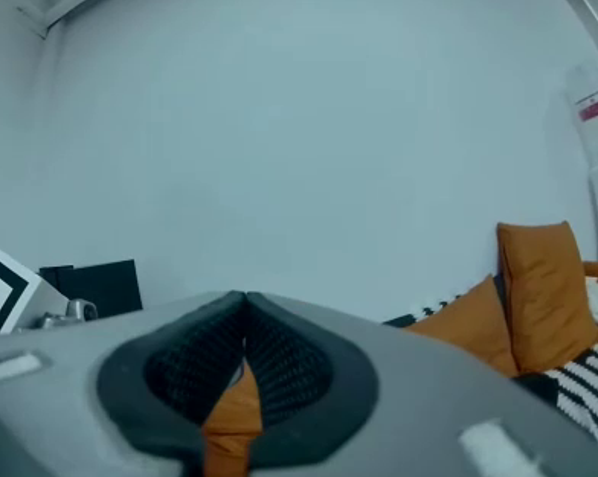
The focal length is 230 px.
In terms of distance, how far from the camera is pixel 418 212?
31.45 inches

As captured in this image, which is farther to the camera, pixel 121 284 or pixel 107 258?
pixel 107 258

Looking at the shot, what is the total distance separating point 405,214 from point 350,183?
0.219 meters

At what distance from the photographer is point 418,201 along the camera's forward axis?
0.797 meters

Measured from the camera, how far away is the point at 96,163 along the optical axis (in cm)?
75.1

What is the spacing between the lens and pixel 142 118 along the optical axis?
2.437 ft

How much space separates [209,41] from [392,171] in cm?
95.1

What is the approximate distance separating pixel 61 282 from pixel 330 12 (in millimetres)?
1427

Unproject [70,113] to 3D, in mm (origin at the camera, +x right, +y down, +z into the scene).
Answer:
(-1199, -608, 720)

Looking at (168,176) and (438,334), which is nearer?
(438,334)

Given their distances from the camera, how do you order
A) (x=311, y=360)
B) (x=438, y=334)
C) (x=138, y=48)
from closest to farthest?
(x=311, y=360), (x=438, y=334), (x=138, y=48)

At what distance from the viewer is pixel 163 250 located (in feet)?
2.589

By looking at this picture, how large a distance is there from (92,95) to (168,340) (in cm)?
140.0

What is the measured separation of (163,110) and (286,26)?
659mm

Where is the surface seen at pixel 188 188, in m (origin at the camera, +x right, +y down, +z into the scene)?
(-0.407, -0.176, 0.773)

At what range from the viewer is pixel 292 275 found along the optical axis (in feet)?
2.634

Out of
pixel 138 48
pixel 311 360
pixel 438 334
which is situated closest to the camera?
pixel 311 360

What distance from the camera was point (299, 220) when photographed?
31.10 inches

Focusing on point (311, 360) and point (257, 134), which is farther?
point (257, 134)

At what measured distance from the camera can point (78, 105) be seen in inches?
28.29

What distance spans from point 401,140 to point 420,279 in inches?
19.21

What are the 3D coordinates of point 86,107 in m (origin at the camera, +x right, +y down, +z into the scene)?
(-1.070, -0.622, 0.722)

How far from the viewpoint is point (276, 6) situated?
718mm
